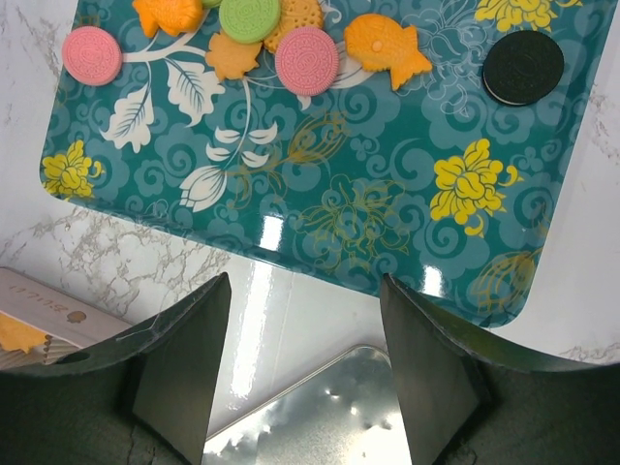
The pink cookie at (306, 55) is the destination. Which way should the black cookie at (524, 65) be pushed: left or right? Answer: left
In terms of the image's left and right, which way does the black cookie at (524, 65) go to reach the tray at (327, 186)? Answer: left
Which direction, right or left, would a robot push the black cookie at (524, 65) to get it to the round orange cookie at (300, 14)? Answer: left
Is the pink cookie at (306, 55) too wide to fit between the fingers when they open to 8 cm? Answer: No.
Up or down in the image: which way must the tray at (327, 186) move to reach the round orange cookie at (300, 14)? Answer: up
